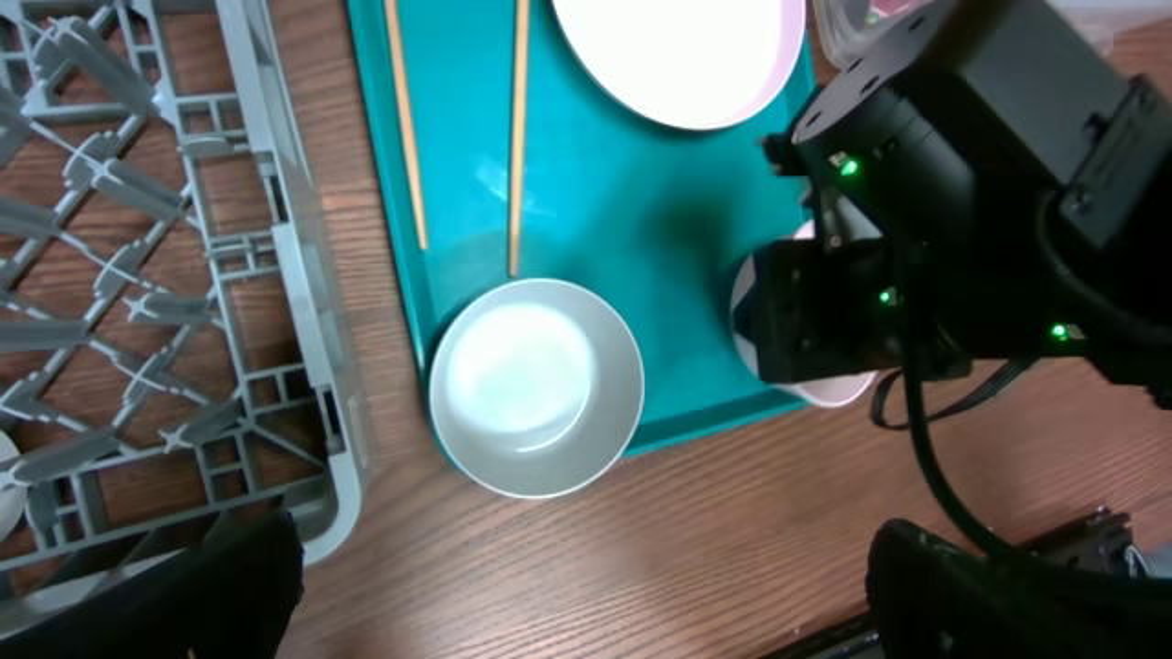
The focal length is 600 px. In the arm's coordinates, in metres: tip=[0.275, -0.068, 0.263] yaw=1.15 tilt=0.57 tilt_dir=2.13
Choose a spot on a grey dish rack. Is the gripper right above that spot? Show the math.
Grey dish rack: pixel (217, 116)
Going straight down, the gripper lands at: (439, 396)
Gap right in the picture ≈ -0.110 m
Gap up in the picture ≈ 0.143 m
Picture right, in the arm's axes = (cos(yaw), sin(yaw)) = (cos(1.15), sin(1.15)) = (0.408, 0.913)
Picture up, in the arm's axes = (-sin(yaw), cos(yaw)) = (-0.913, 0.408)
Move = gap right * picture right + gap up * picture up = -0.110 * (0.408, 0.913) + 0.143 * (-0.913, 0.408) = (-0.175, -0.042) m
Goal = tip + move = (0.275, -0.068) + (-0.175, -0.042) = (0.100, -0.110) m
Length of the move = sqrt((-0.175)^2 + (-0.042)^2) = 0.180 m
Lined up (within 0.02 m)? 0.180 >= 0.02, so no
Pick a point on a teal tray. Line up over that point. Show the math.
Teal tray: pixel (656, 200)
Going straight down, the gripper lands at: (439, 396)
Gap right in the picture ≈ 0.144 m
Gap up in the picture ≈ 0.122 m
Picture right, in the arm's axes = (cos(yaw), sin(yaw)) = (cos(1.15), sin(1.15)) = (0.408, 0.913)
Picture up, in the arm's axes = (-sin(yaw), cos(yaw)) = (-0.913, 0.408)
Move = gap right * picture right + gap up * picture up = 0.144 * (0.408, 0.913) + 0.122 * (-0.913, 0.408) = (-0.053, 0.181) m
Goal = tip + move = (0.275, -0.068) + (-0.053, 0.181) = (0.222, 0.113) m
Length of the move = sqrt((-0.053)^2 + 0.181^2) = 0.189 m
Lined up to begin with (within 0.02 m)? 0.189 >= 0.02, so no
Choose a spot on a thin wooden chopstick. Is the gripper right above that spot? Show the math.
Thin wooden chopstick: pixel (405, 92)
Going straight down, the gripper lands at: (439, 396)
Gap right in the picture ≈ -0.017 m
Gap up in the picture ≈ 0.171 m
Picture right, in the arm's axes = (cos(yaw), sin(yaw)) = (cos(1.15), sin(1.15)) = (0.408, 0.913)
Picture up, in the arm's axes = (-sin(yaw), cos(yaw)) = (-0.913, 0.408)
Move = gap right * picture right + gap up * picture up = -0.017 * (0.408, 0.913) + 0.171 * (-0.913, 0.408) = (-0.163, 0.054) m
Goal = tip + move = (0.275, -0.068) + (-0.163, 0.054) = (0.112, -0.014) m
Length of the move = sqrt((-0.163)^2 + 0.054^2) = 0.172 m
Lined up (within 0.02 m)? 0.172 >= 0.02, so no
